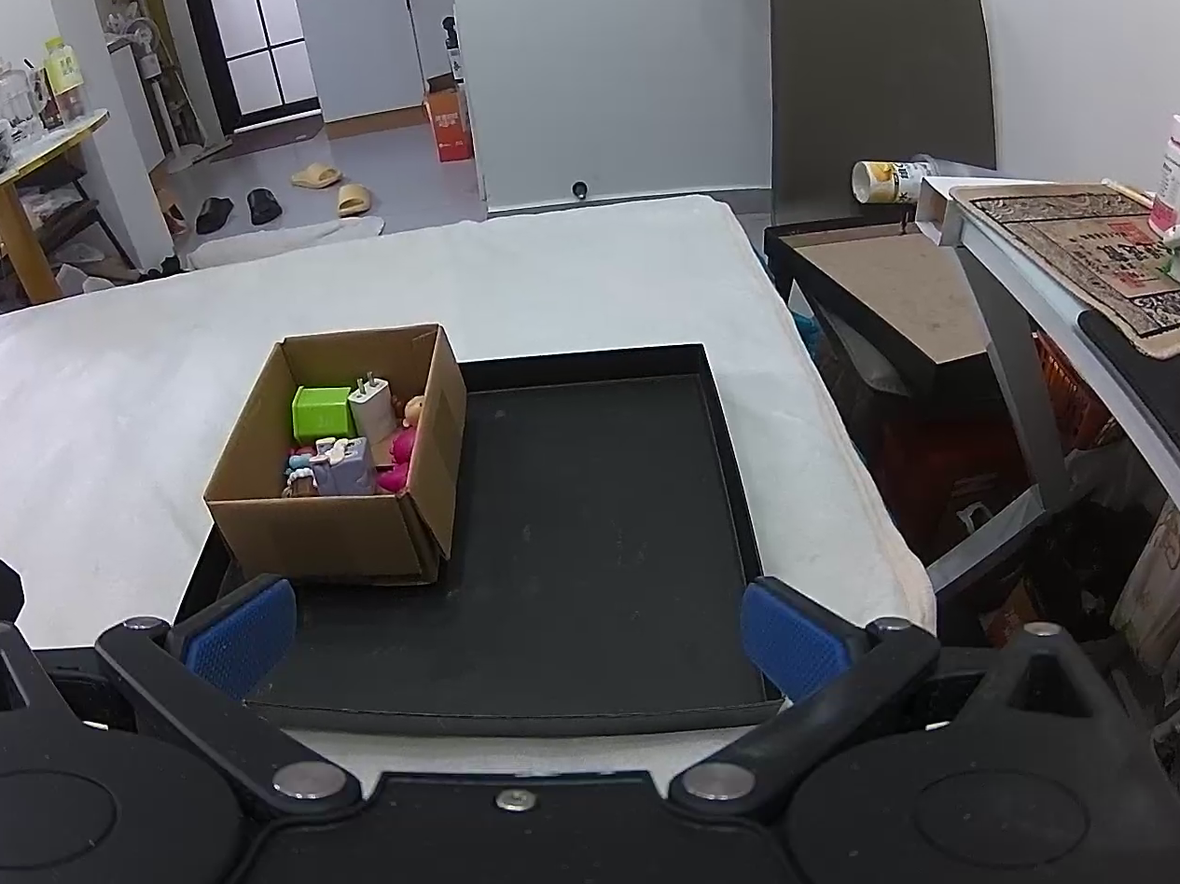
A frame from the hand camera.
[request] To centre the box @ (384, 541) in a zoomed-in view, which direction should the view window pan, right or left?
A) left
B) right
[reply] A) left
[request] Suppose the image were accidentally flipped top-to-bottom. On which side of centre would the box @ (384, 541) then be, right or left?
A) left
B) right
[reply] A) left
